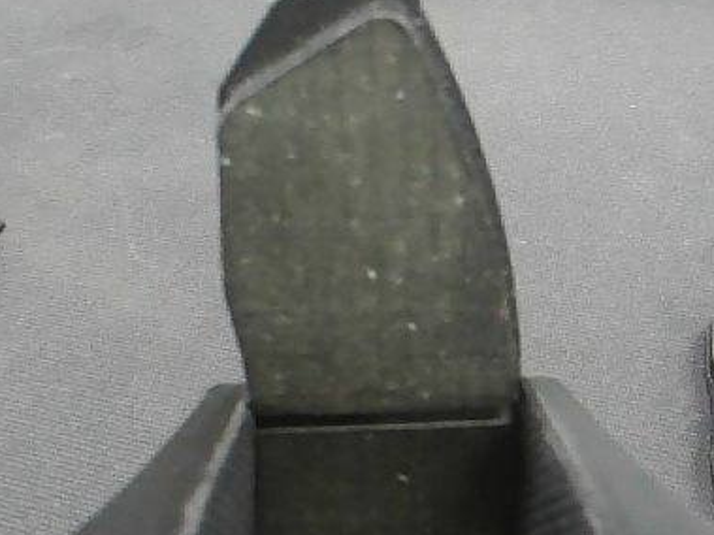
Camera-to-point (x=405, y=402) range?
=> The depth is 11.7 centimeters.
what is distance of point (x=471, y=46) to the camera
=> Around 58.2 centimeters.
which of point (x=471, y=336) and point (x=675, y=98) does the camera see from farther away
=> Looks like point (x=675, y=98).
